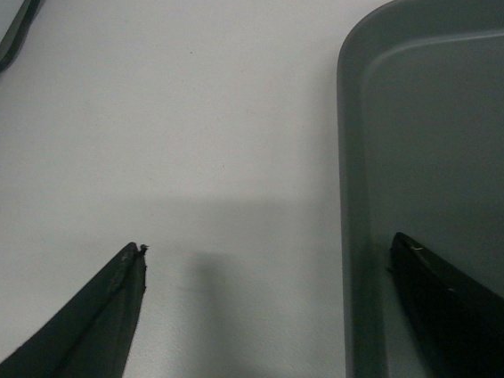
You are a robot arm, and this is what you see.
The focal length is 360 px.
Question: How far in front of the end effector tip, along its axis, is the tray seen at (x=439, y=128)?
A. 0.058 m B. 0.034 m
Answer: B.

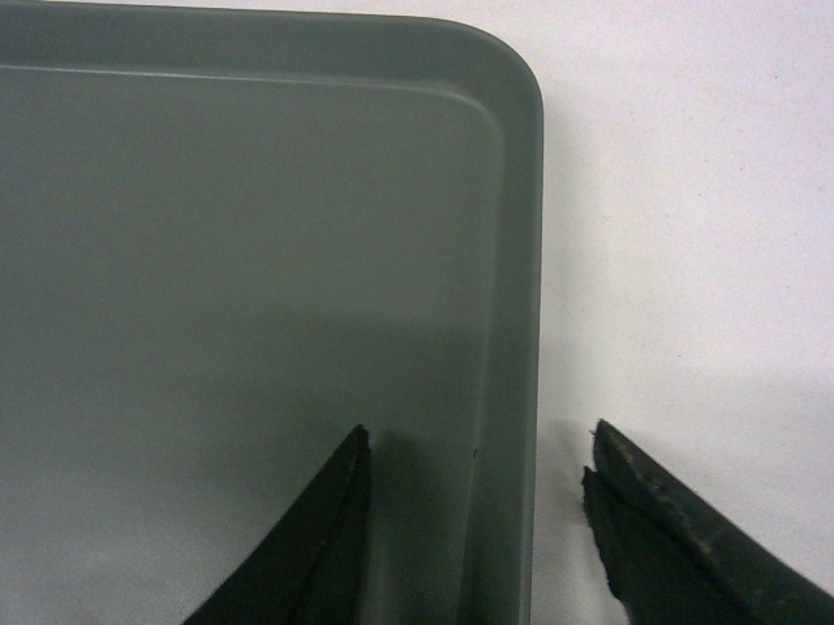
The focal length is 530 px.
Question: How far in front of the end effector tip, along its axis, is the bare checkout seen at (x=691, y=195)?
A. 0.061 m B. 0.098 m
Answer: A.

